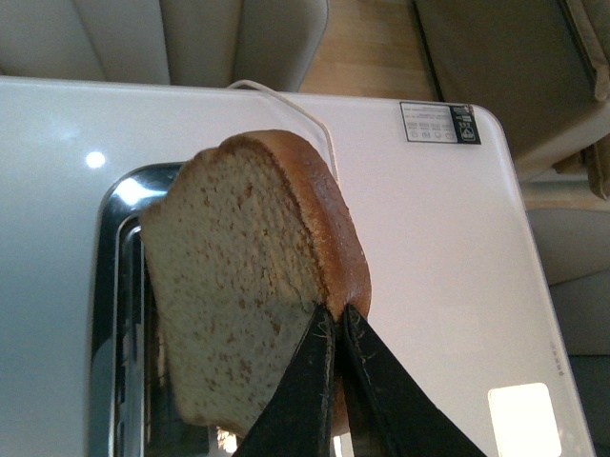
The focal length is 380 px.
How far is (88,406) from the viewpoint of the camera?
223 millimetres

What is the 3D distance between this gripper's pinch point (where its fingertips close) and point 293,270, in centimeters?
1.9

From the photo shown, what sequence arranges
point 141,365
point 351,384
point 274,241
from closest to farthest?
point 351,384 < point 274,241 < point 141,365

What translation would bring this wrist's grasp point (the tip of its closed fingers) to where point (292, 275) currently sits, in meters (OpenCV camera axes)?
(-0.012, -0.010, 0.011)

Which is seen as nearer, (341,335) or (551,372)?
(341,335)

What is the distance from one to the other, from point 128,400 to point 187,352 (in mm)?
87

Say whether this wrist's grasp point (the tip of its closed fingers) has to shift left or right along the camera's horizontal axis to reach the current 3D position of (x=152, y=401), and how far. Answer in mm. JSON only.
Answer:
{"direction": "left", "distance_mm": 103}

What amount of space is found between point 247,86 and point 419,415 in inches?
21.97

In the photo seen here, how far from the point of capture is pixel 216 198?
0.147 meters

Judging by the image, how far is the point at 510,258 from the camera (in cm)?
57.1

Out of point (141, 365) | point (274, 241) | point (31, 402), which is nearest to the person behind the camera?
point (274, 241)

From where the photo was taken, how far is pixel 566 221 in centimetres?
58.2

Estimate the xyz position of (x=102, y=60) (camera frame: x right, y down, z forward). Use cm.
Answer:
(-33.8, -28.8, 62.8)

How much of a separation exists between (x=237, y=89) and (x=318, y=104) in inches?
4.86

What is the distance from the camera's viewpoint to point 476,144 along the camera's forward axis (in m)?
0.621

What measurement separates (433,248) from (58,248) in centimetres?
47.6

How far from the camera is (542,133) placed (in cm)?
120.0

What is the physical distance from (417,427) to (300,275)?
0.054 metres

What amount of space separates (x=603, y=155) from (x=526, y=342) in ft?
3.728

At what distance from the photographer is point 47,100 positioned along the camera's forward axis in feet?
1.558

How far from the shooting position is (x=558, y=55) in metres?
1.118

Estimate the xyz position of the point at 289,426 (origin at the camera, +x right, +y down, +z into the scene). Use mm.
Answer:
(-3, 31, 61)

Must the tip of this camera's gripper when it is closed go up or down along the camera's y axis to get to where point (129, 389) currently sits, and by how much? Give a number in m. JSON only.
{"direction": "down", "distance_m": 0.074}

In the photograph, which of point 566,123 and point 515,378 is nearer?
point 515,378

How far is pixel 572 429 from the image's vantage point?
0.508 meters

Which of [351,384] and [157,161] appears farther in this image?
[157,161]

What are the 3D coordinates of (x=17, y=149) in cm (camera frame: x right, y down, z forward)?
(-34.2, -9.9, 44.7)
